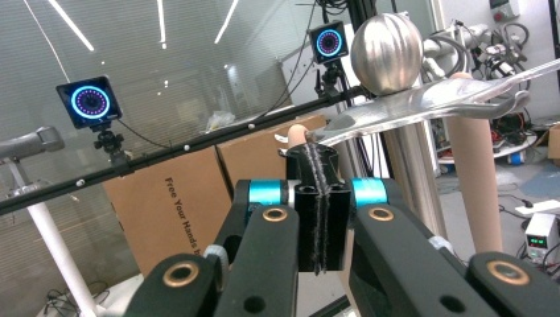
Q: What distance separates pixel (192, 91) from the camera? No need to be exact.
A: 8 feet
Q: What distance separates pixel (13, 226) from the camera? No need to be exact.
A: 7 feet
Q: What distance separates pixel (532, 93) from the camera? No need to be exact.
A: 8 feet
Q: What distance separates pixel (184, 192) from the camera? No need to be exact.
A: 6 feet
